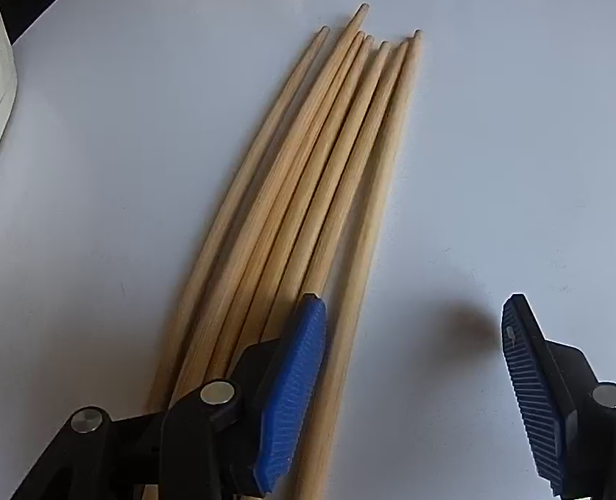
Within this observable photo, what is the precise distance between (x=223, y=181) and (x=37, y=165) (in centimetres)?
12.1

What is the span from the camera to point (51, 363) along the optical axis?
0.490ft

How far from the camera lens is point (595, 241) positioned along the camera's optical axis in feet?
0.416

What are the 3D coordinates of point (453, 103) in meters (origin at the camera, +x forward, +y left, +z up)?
(0.169, -0.058, 0.059)

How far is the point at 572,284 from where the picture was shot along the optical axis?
0.402ft

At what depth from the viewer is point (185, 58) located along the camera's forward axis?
0.733 feet

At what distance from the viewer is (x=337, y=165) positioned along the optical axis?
0.159m

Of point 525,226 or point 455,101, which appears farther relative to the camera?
point 455,101

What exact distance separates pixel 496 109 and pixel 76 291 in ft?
0.598

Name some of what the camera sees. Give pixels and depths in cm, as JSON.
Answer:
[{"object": "white counter", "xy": [595, 143], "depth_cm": 14.5}]

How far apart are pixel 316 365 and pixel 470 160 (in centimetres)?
9.2

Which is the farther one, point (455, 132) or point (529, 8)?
point (529, 8)

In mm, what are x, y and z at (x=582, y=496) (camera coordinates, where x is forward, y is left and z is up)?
(61, -45, -46)

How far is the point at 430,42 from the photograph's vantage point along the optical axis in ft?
0.629

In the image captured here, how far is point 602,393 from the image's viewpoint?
6.8cm

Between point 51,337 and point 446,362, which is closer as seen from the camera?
point 446,362

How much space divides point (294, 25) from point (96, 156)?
121 millimetres

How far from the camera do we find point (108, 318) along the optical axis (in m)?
0.154
